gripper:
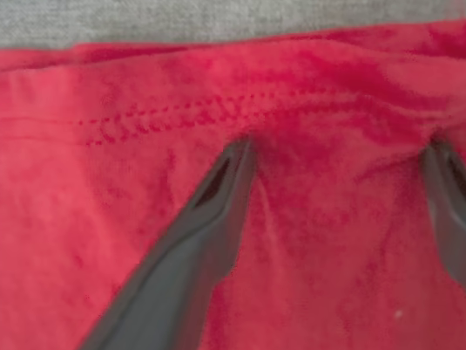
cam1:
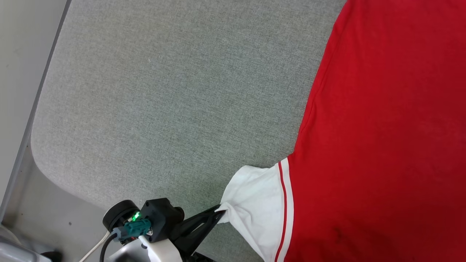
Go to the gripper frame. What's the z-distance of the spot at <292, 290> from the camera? approximately 0.129 m
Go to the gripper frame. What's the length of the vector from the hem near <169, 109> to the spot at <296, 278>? approximately 0.062 m
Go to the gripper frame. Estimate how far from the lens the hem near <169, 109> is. approximately 0.125 m
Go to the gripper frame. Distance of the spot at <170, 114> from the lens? approximately 0.126 m
